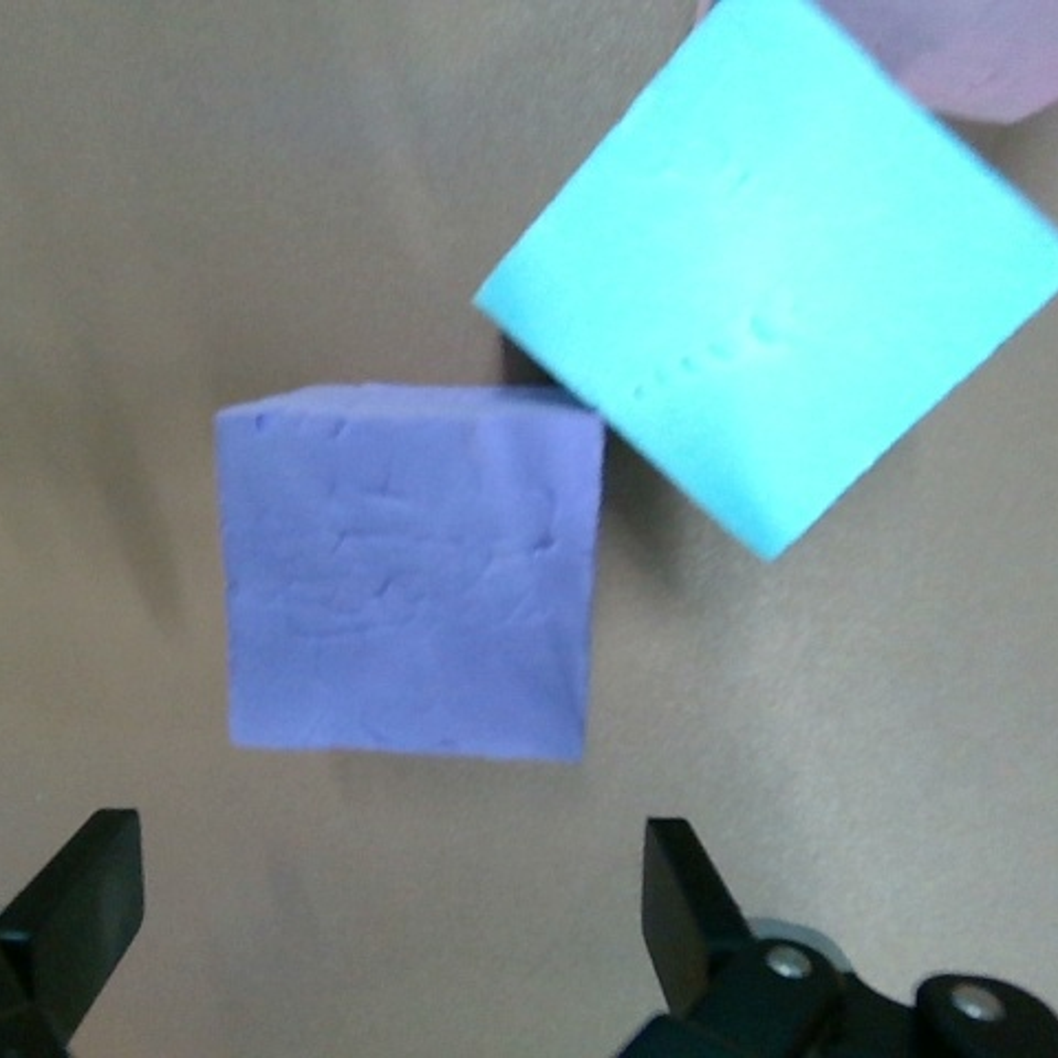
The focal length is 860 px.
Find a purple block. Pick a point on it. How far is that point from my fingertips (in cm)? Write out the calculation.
Where the fingertips would meet: at (394, 861), depth: about 16.4 cm
Purple block: at (402, 578), depth: about 13.9 cm
Ahead = object depth - fingertip depth = 13.9 - 16.4 = -2.5 cm
Right of the fingertips: about 0.3 cm
Down from the fingertips: about -5.6 cm
Total distance = sqrt(ahead^2 + right^2 + down^2) = sqrt((-2.5)^2 + 0.3^2 + (-5.6)^2) = 6.1 cm
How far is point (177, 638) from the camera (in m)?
0.213
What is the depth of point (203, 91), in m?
0.182
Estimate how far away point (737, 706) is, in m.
0.197
